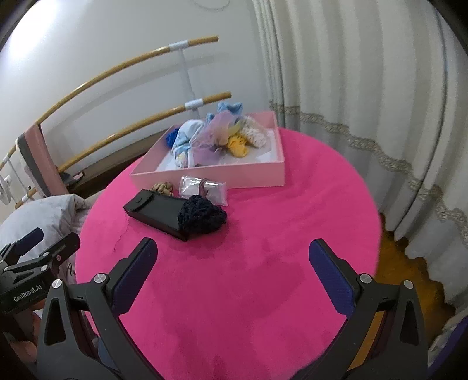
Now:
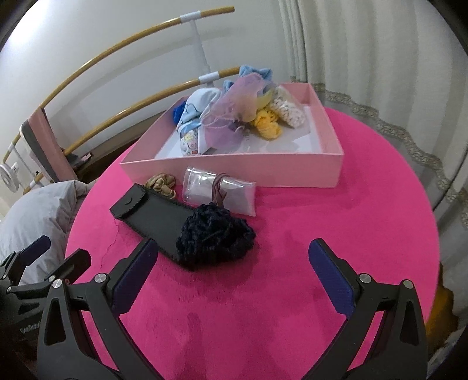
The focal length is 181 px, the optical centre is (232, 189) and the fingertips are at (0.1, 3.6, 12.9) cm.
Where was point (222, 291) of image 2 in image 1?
[206, 251]
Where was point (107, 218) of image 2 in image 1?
[116, 218]
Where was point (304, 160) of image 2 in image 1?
[257, 167]
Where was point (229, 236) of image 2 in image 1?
[209, 213]
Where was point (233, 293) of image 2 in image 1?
[213, 251]
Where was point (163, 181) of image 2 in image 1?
[165, 186]
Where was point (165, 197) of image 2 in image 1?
[167, 195]
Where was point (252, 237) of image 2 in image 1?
[225, 216]
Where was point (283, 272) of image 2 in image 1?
[245, 237]
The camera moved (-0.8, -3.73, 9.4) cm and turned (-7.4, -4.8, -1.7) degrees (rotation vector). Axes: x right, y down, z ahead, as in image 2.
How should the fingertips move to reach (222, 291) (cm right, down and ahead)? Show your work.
Same point in image 1: (206, 251)
Lens distortion: too large to triangulate
Depth by eye ~ 13.5 cm
Right of the camera ~ -0.9 cm
Down from the camera ~ 8.6 cm
From the fingertips = (right, down, depth) - fingertips = (-0.9, 8.6, 13.5) - (0.1, 3.6, 12.9) = (-1.0, 5.0, 0.6) cm
Between the fingers? no
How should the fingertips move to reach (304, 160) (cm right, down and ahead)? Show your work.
Same point in image 1: (257, 167)
Lens distortion: too large to triangulate
Depth by eye ~ 16.1 cm
Right of the camera ~ 6.9 cm
Down from the camera ~ -2.8 cm
From the fingertips = (right, down, depth) - fingertips = (6.9, -2.8, 16.1) - (0.1, 3.6, 12.9) = (6.8, -6.4, 3.2) cm
Between the fingers? no
